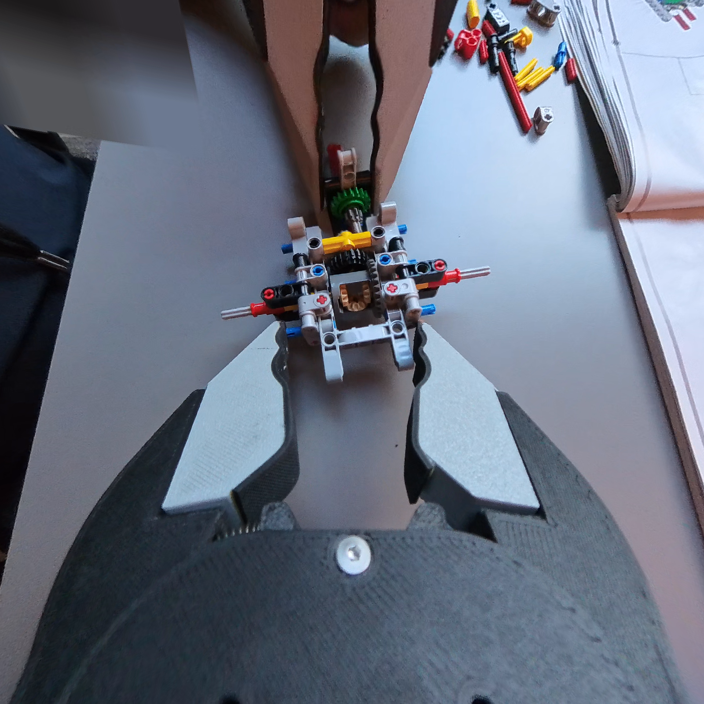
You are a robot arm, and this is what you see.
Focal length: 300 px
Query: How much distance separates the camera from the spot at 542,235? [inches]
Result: 7.1
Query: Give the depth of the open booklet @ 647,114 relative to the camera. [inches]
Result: 7.0
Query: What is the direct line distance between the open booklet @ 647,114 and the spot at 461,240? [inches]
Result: 5.3
